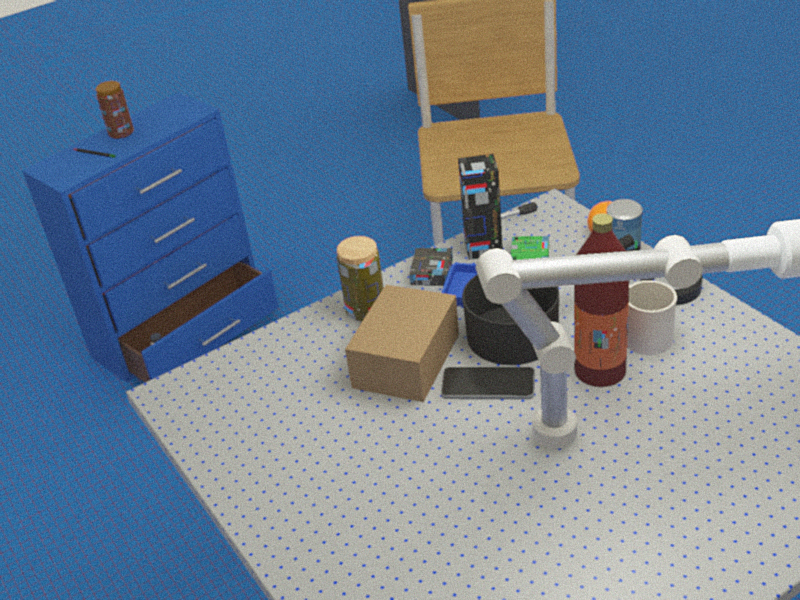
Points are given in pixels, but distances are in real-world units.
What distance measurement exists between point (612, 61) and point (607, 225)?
3.072 meters

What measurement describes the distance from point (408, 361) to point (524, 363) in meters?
0.226

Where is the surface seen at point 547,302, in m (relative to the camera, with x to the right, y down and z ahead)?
(0.267, 0.005, 1.939)

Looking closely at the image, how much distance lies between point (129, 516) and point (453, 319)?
1.283m

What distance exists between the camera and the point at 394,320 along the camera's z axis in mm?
1853

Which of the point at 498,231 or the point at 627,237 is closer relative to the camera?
the point at 627,237

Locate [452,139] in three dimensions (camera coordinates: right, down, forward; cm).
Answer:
(15.7, -48.1, 320.6)

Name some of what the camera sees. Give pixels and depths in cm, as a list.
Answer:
- mug [651, 325]: 181.0 cm
- phone [488, 383]: 182.4 cm

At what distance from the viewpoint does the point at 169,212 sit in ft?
10.005

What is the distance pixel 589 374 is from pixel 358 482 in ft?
1.408

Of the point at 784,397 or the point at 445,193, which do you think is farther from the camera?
the point at 445,193

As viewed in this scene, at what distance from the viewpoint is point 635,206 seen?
6.557ft

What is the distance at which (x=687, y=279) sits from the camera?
1545mm

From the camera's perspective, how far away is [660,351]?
184.8 cm

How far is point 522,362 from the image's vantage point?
1863 mm

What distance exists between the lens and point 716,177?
12.249 ft

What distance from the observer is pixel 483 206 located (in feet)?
6.734

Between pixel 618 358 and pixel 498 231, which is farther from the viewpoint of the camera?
pixel 498 231
